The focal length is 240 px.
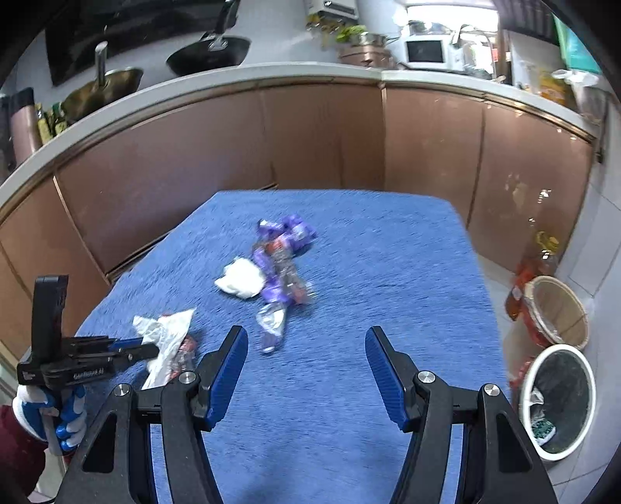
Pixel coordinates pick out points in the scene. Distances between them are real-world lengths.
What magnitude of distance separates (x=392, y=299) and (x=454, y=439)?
16.9cm

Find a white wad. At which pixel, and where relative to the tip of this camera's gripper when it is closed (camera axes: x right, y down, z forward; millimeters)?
(243, 283), offset (-79, -20, 159)

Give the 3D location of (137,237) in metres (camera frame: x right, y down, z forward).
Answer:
(-0.429, -0.084, 0.495)

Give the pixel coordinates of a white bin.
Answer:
(559, 403)

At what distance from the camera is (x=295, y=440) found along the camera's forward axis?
159mm

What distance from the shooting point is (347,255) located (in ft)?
1.086

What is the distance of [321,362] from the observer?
21.5cm

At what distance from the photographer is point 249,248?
14.81 inches

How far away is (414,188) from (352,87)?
0.521 meters

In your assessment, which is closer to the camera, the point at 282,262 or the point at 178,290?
the point at 282,262

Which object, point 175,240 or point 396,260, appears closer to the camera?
point 396,260

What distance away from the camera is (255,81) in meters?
0.491

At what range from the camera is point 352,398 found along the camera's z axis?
0.182m

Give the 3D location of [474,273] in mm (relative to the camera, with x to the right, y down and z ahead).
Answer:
(230, 5, 268)

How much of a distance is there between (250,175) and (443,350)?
639mm

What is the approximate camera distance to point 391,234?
0.356 metres

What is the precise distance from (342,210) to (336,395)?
0.331 m

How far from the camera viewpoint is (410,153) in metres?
0.876

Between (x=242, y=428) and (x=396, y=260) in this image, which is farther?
(x=396, y=260)
